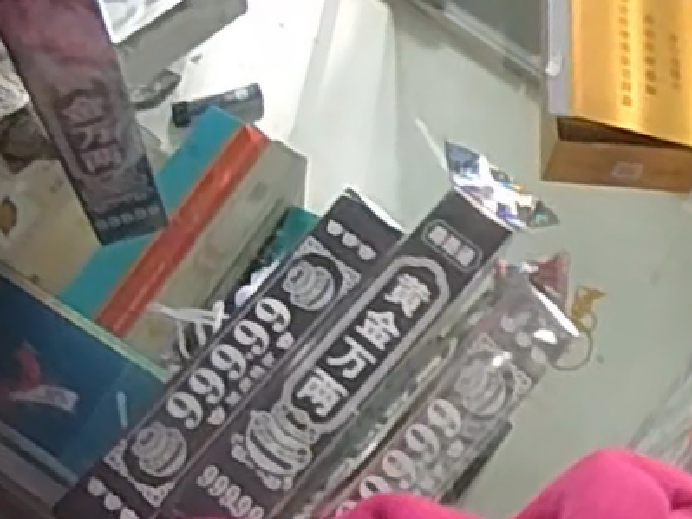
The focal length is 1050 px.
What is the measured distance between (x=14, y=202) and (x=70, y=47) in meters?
0.402

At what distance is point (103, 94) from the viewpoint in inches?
18.48

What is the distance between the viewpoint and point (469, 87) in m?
0.880

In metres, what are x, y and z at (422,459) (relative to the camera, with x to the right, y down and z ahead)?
(0.036, 0.096, 0.504)

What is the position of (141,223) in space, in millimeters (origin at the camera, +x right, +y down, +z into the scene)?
(-115, -20, 581)

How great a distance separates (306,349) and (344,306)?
3.1 cm

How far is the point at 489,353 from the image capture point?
521 mm

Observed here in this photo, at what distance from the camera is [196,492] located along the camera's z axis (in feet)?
1.636

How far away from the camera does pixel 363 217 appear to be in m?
0.561

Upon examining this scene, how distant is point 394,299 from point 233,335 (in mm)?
84

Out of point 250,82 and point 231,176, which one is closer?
point 231,176

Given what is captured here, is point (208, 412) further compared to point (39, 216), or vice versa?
point (39, 216)

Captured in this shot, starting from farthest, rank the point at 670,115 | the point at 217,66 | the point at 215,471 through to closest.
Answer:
1. the point at 217,66
2. the point at 670,115
3. the point at 215,471

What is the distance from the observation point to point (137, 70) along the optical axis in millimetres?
601

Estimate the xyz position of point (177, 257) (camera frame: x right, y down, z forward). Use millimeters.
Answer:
(-120, -1, 742)

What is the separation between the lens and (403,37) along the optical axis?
2.992 ft

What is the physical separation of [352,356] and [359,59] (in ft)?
1.456

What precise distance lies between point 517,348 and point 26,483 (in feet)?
1.101

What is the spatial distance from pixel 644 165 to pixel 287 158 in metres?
0.284

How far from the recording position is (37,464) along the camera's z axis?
0.662 m

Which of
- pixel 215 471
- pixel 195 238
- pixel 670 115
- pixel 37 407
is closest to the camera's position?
pixel 215 471

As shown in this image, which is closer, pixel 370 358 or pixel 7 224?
pixel 370 358

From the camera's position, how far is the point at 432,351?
20.95 inches
